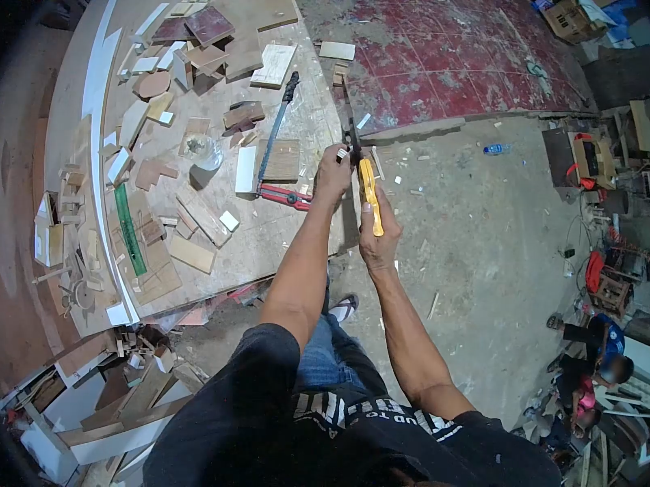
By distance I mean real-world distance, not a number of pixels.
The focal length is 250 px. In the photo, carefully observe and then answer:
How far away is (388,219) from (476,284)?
4.336 ft

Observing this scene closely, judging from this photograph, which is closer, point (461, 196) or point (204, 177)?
point (204, 177)

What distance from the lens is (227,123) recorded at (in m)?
0.513

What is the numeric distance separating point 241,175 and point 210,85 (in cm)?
28.6

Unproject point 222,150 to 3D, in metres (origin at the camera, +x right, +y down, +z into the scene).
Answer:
(-0.245, -0.218, 0.526)

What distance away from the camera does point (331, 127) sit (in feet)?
1.775

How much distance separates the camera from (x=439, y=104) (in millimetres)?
1089

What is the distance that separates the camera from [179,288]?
1.833 ft

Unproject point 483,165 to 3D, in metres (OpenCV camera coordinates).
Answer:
(0.968, -0.496, 1.262)

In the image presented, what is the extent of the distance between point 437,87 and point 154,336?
217.0cm

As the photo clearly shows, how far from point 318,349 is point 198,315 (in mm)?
375

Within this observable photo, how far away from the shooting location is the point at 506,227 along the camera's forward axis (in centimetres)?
134.4

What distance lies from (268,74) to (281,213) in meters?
0.350

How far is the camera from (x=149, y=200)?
0.534 m

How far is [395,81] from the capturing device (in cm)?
107.4

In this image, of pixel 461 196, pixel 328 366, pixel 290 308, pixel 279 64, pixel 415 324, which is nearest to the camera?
pixel 290 308

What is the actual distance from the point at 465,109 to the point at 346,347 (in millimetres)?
1379

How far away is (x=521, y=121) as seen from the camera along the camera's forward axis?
115.8cm

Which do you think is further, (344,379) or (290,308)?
(344,379)

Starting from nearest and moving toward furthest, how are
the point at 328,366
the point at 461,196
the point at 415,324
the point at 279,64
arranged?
1. the point at 415,324
2. the point at 279,64
3. the point at 328,366
4. the point at 461,196

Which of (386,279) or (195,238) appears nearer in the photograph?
(386,279)

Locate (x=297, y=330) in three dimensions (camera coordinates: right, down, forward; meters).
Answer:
(-0.035, 0.105, 0.290)

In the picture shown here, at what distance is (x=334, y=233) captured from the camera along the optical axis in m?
0.574
